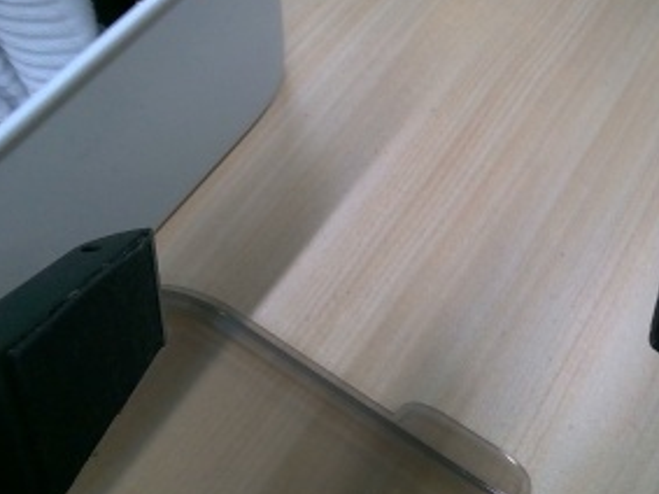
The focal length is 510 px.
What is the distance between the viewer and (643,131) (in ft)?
0.59

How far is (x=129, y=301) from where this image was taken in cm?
8.1

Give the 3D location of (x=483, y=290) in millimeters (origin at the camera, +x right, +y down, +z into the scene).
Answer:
(51, 14, 163)

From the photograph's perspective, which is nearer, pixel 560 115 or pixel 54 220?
pixel 54 220

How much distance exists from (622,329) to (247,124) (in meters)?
0.14

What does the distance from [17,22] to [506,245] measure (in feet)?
0.48

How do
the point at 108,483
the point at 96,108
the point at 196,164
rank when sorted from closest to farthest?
the point at 96,108, the point at 108,483, the point at 196,164

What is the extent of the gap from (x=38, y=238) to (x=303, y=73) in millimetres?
113

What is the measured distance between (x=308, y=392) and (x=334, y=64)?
12.3 cm

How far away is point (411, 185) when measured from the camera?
17.7 centimetres

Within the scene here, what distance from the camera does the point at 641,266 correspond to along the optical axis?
0.532ft

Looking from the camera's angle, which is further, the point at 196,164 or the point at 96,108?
the point at 196,164

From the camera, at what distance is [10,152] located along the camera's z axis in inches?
4.03

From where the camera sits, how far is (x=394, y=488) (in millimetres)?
144

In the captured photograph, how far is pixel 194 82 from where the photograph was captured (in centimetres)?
14.1

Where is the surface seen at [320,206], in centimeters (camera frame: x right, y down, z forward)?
(-0.3, -1.4, 17.6)

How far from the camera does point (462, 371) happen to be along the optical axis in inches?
6.06

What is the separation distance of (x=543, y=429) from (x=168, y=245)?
5.23 inches

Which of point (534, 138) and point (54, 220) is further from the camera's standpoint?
point (534, 138)

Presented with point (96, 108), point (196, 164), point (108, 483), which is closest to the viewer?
point (96, 108)

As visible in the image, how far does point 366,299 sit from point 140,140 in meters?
0.08

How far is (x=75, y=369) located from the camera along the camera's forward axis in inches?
2.66

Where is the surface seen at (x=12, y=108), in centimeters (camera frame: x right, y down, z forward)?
(-8.0, -3.5, 13.4)
